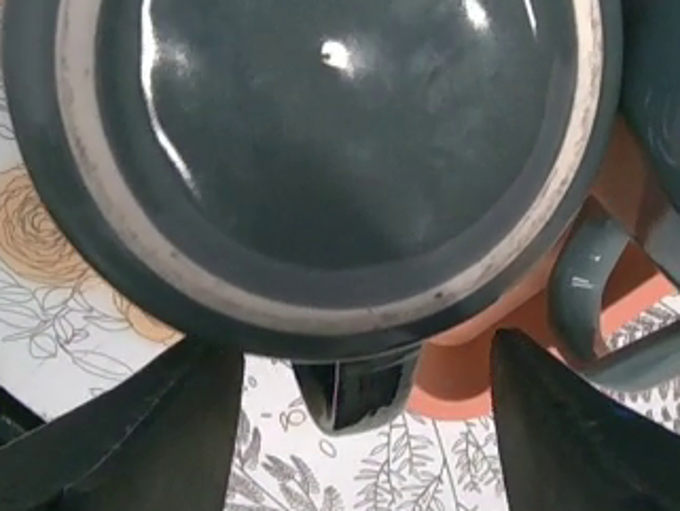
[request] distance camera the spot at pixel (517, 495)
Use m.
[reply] Maybe 0.12 metres.
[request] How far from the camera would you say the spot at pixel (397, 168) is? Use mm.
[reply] Estimated at 109 millimetres.
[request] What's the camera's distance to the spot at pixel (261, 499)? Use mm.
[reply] 289 millimetres.
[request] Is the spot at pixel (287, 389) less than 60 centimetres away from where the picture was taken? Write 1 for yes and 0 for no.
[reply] 1
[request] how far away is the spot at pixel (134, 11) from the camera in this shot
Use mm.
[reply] Depth: 96 millimetres.
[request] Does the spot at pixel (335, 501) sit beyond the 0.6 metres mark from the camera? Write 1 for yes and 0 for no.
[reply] 0
